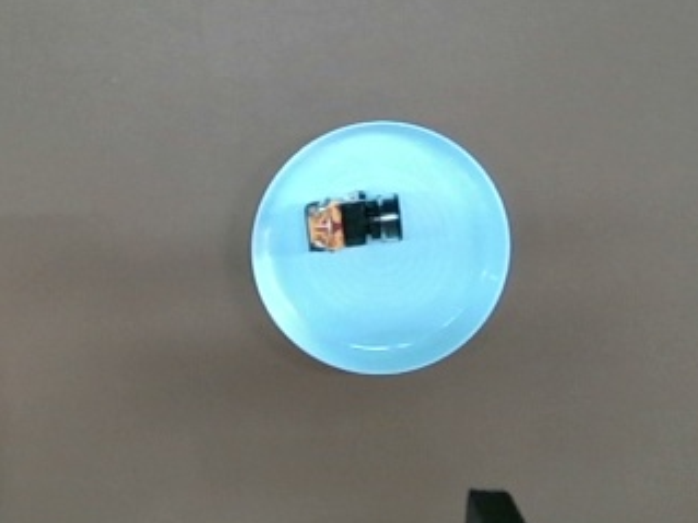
**Camera distance of pixel <611, 349> in metres? Tell me briefly.**
0.658 meters.

**What's the camera depth reading for pixel <60, 456> in metres? Tell me briefly.**
I'd estimate 0.648 meters.

**How far away does pixel <419, 237> sit from the point where this was shot in metres? Tell me briefly.**
About 0.628 meters from the camera.

**distance from camera to pixel <156, 167> in metres? Tell me briefly.**
About 0.611 meters from the camera.

